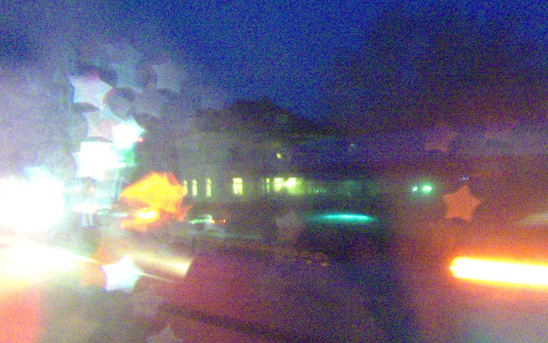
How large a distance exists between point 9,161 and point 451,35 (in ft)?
32.2

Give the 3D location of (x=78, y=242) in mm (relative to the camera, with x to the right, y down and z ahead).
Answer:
(-5394, 1924, 13156)

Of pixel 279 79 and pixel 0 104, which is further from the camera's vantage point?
pixel 0 104

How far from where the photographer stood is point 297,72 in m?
2.45

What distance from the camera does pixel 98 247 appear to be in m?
12.0

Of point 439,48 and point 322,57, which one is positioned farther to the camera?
point 322,57

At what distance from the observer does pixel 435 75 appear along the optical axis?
2217 mm

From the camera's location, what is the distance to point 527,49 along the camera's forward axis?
1948 mm

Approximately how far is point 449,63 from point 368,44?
0.41 metres

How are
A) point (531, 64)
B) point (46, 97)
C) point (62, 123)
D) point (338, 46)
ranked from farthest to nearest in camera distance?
point (62, 123), point (46, 97), point (338, 46), point (531, 64)

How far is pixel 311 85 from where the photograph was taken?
8.31 ft

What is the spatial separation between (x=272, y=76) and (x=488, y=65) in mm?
1093

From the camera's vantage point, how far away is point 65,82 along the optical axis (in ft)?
105

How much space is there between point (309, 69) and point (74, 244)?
39.8 feet

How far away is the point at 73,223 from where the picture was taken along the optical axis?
1340cm

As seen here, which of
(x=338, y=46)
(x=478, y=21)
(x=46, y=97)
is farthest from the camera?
(x=46, y=97)

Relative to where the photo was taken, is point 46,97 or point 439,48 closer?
point 439,48

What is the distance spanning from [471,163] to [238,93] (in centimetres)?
134

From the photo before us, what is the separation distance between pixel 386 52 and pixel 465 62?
41cm

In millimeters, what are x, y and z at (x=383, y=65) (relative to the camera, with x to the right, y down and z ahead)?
(544, -508, 2235)

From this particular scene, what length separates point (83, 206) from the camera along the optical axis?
7179cm

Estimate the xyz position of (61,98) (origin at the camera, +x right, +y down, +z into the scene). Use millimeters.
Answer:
(-14088, -4711, 31840)

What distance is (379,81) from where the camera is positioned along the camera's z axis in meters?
2.49
